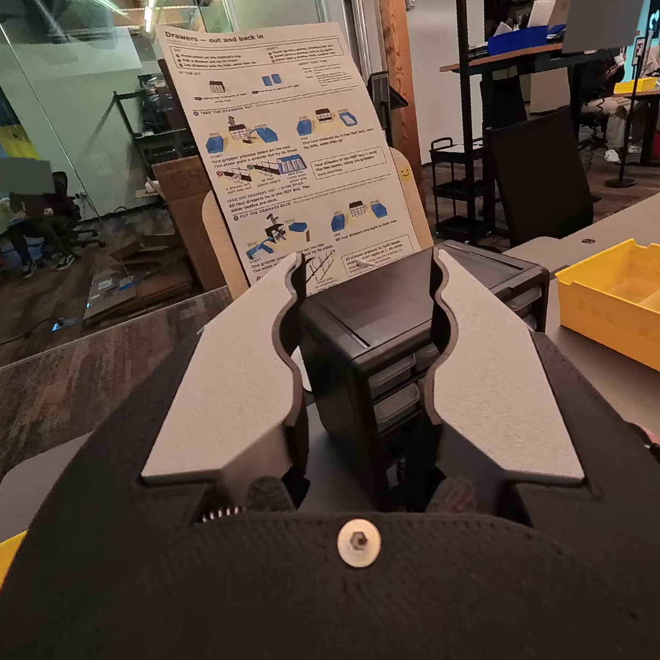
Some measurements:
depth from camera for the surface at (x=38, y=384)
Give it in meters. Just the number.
2.34
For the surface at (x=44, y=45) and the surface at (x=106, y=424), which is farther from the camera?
surface at (x=44, y=45)
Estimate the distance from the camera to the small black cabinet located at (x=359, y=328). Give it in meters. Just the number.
0.36
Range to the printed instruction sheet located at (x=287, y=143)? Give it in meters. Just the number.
0.52
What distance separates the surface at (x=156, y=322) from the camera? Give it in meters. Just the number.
2.68
